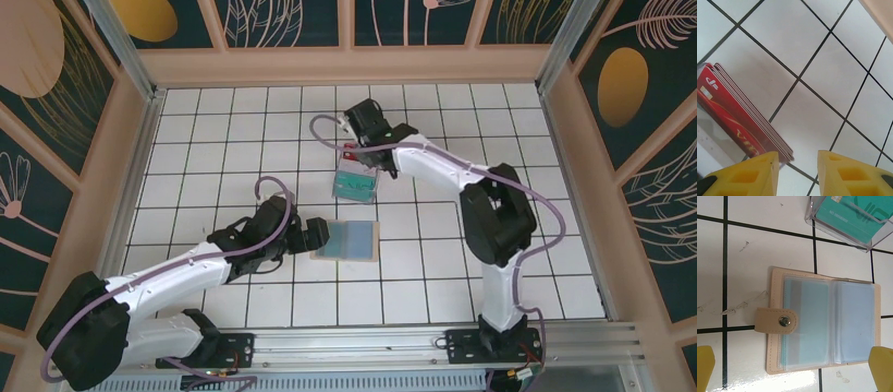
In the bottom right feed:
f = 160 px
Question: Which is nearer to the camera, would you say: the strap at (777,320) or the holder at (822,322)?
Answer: the strap

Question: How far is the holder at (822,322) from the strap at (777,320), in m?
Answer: 0.064 m

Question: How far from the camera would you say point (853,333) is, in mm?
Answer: 197 mm

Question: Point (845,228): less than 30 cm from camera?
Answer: yes

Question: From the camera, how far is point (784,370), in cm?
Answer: 15.8 cm

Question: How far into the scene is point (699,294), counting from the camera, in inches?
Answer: 5.2 in

